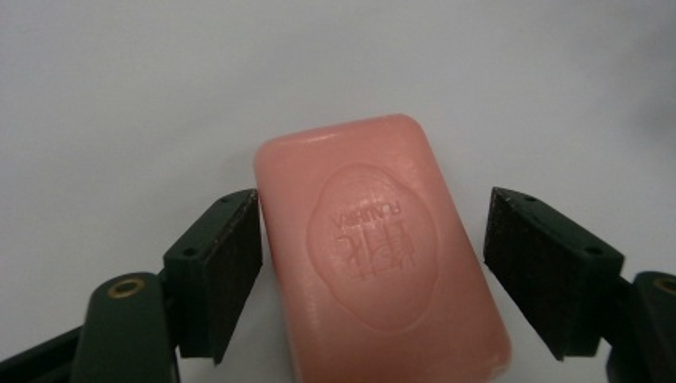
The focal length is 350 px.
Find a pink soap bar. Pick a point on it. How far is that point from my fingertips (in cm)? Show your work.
Where the fingertips would meet: pixel (367, 214), depth ≈ 11.4 cm
Pink soap bar: pixel (393, 318), depth ≈ 8.3 cm
Ahead = object depth - fingertip depth = 8.3 - 11.4 = -3.1 cm
Right of the fingertips ≈ 0.4 cm
Down from the fingertips ≈ 2.3 cm
Distance = √(ahead² + right² + down²) = √((-3.1)² + 0.4² + 2.3²) = 3.9 cm
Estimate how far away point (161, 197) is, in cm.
12.1
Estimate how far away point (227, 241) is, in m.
0.072
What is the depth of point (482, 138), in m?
0.134
